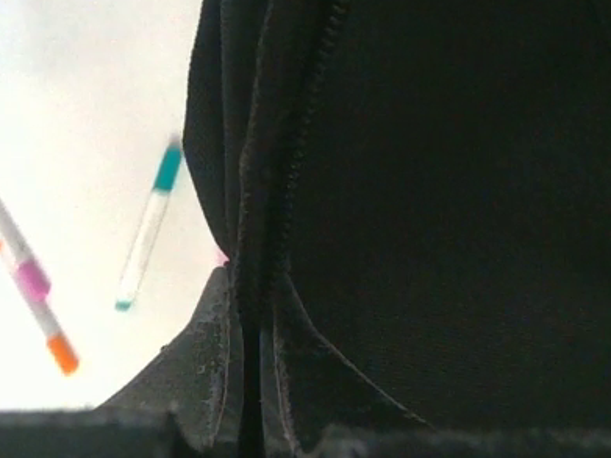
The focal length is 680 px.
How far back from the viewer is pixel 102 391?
50.2cm

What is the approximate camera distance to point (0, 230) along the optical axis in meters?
0.52

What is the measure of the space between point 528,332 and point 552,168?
0.223 feet

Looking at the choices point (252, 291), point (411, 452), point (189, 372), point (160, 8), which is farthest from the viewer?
point (160, 8)

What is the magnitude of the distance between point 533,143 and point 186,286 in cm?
26.6

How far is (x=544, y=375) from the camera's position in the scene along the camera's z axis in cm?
28.4

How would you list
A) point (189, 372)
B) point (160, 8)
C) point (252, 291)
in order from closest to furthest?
point (189, 372) < point (252, 291) < point (160, 8)

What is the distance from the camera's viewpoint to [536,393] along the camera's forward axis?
285 mm

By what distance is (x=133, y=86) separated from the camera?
18.65 inches

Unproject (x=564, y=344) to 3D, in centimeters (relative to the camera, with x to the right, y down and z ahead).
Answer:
(10.5, 4.7, 28.2)

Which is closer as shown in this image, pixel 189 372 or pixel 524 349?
pixel 189 372

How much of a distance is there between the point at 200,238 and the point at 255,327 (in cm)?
35.7

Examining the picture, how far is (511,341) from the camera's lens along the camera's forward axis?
0.29 metres

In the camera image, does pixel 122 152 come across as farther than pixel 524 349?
Yes

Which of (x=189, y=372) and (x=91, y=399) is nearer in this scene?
(x=189, y=372)

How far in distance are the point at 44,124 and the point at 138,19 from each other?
0.377ft

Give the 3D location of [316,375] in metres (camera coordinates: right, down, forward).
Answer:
(0.001, 0.019, 0.088)

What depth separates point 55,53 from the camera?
0.50 metres

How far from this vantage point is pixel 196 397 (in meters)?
0.08

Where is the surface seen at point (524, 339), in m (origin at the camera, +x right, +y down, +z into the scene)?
(0.090, 0.045, 0.286)

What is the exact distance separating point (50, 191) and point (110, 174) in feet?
0.20

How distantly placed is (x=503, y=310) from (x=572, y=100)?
0.09 metres

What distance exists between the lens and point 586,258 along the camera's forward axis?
28.0 cm
